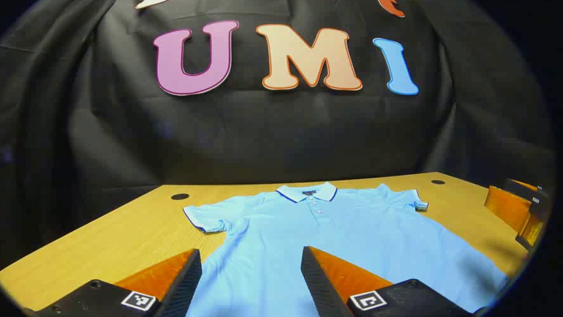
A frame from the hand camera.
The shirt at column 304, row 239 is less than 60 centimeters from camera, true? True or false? true
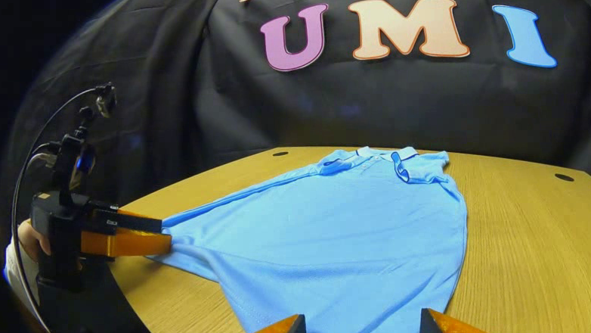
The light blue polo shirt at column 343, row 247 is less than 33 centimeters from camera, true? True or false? true
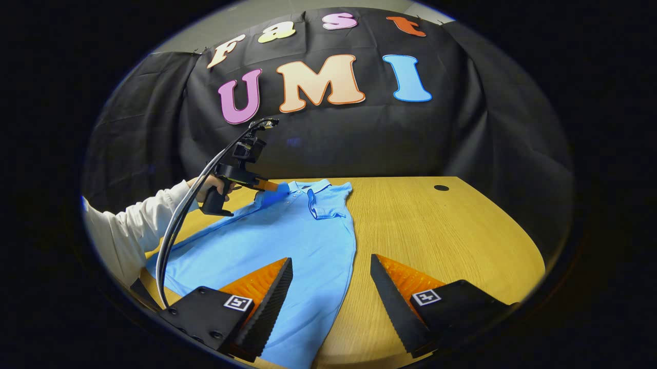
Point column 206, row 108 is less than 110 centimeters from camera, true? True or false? true
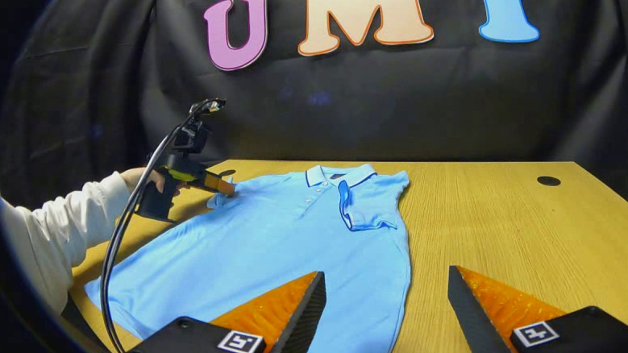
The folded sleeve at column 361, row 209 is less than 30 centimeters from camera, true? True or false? false
